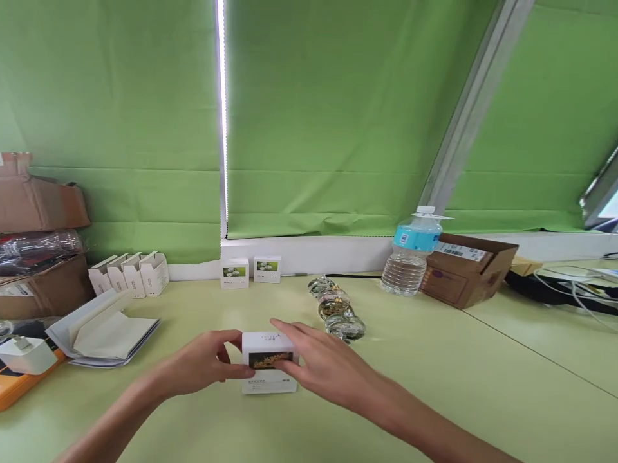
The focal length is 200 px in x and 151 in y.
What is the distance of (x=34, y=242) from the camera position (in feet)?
0.983

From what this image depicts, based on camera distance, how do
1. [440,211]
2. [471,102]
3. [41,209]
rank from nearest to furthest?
[41,209] → [471,102] → [440,211]

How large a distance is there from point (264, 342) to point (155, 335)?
0.846ft

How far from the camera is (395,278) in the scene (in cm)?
64.9

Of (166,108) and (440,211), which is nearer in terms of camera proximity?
(166,108)

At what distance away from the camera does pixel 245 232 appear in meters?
0.622

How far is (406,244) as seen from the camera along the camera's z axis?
1.905ft

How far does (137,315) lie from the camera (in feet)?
1.247

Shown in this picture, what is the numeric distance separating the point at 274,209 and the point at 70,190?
0.553 m

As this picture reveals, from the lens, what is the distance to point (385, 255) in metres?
0.754

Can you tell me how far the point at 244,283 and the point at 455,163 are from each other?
810 millimetres

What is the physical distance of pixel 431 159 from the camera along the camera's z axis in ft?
2.520

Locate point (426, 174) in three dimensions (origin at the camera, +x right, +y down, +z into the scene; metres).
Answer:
(0.373, -0.255, 0.794)

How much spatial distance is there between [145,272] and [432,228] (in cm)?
71.6

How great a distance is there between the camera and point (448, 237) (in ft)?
2.238

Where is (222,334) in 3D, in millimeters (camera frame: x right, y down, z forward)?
(-124, 197, 274)

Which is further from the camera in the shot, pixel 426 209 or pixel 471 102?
pixel 471 102

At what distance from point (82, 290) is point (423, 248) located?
2.782ft

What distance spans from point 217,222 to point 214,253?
123 mm

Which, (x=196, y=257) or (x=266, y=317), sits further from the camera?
(x=196, y=257)

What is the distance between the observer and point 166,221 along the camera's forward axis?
1.575 feet

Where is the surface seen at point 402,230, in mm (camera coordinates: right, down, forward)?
(219, -5, 579)

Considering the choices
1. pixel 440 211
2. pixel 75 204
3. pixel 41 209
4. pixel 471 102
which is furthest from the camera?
pixel 440 211
